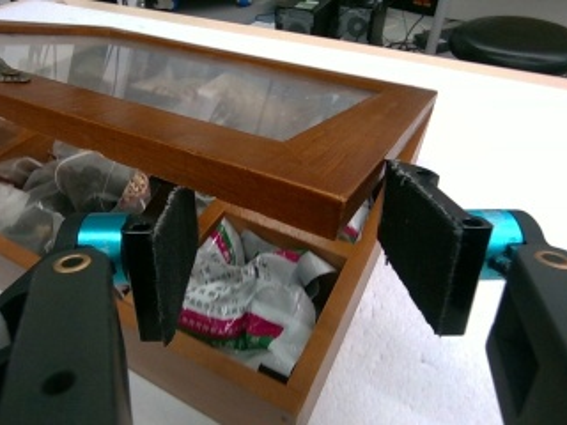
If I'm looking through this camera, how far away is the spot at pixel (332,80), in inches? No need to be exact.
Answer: ~9in.
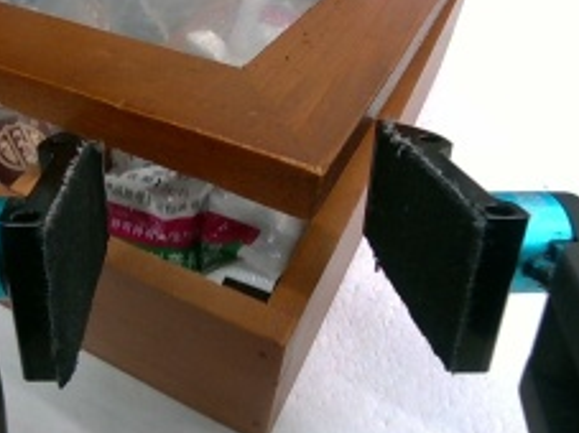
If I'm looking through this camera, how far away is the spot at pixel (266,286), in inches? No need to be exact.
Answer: ~4in.
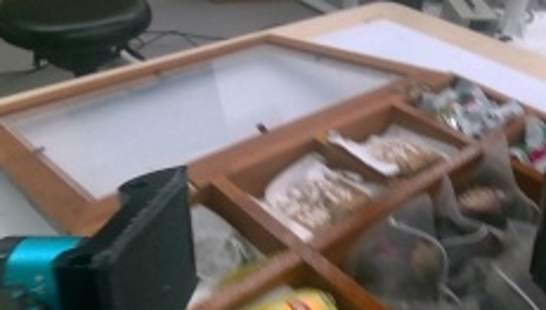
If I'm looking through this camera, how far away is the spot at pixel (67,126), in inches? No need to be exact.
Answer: ~14in.
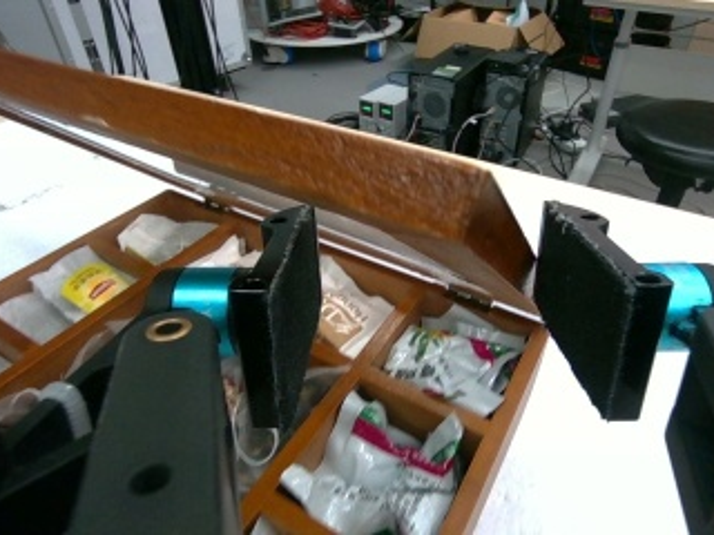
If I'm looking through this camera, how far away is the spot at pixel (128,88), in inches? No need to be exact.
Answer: ~5in.
